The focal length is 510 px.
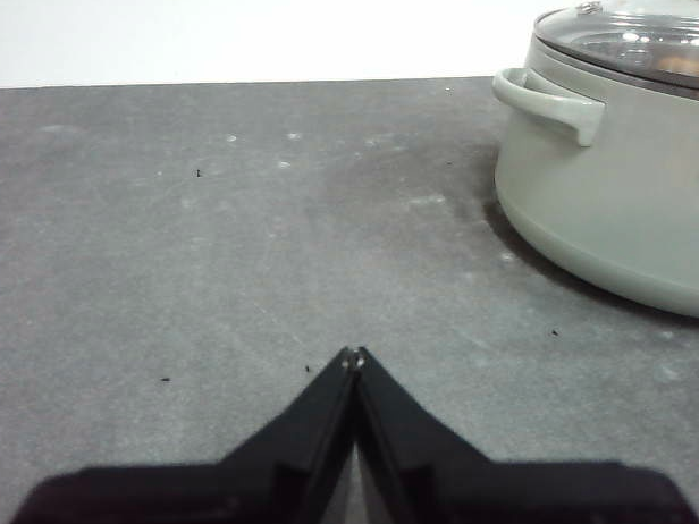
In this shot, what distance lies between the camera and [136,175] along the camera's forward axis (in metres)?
0.46

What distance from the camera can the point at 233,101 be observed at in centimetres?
62.7

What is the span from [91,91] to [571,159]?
0.59 m

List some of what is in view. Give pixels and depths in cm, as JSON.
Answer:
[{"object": "pot", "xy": [617, 180], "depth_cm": 27.7}]

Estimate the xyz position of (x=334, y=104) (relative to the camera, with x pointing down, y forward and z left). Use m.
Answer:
(-0.190, 0.622, 0.018)

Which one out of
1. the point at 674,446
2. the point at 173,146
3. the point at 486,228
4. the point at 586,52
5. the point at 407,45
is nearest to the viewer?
the point at 674,446

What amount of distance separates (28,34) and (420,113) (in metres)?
0.48

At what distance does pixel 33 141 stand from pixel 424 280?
42.1 cm

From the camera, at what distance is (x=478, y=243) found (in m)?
0.38

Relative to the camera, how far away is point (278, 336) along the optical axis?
0.964 ft

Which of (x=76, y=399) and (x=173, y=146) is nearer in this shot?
(x=76, y=399)

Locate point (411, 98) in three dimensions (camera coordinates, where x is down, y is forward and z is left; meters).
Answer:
(-0.207, 0.649, -0.078)

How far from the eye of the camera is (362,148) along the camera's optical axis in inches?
20.42

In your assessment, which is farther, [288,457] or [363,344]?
[363,344]

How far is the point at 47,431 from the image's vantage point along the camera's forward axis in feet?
0.79

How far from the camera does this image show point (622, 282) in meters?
0.30

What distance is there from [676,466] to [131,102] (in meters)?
0.62

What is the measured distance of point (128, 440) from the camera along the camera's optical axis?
0.777ft
